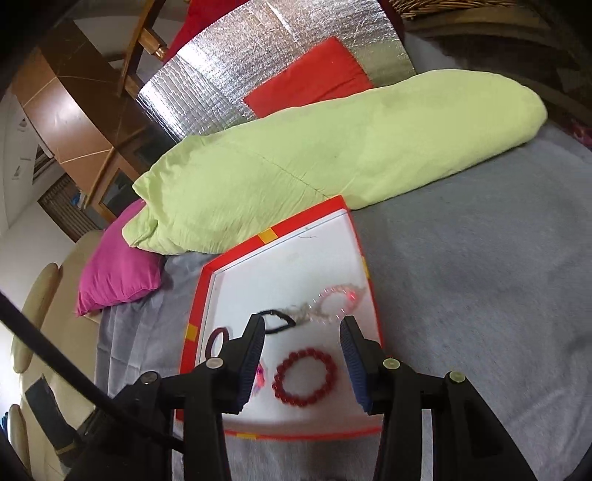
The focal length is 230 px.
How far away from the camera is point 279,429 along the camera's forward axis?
0.172 meters

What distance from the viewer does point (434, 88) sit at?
0.689ft

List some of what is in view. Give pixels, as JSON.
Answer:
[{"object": "red bead bracelet", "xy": [304, 377]}, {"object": "hair tie", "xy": [276, 320]}]

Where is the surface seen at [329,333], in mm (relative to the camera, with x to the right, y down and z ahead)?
(28, 69, 208)

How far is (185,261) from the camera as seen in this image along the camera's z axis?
0.483 meters

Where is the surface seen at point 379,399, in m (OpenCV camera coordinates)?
(0.028, 0.049, 0.066)

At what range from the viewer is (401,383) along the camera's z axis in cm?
6.5

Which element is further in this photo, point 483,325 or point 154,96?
point 154,96

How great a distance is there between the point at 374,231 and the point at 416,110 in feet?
0.572

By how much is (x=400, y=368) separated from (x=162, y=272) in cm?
58.1

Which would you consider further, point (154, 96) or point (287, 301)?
point (154, 96)

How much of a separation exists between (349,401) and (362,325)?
7.0 centimetres

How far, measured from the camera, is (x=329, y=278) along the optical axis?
9.76 inches

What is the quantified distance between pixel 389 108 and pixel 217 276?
1.251 ft

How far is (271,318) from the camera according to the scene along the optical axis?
0.848 feet

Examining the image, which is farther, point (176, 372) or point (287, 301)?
point (176, 372)

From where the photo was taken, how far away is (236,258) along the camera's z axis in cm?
36.6

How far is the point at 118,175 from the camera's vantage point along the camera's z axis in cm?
66.3
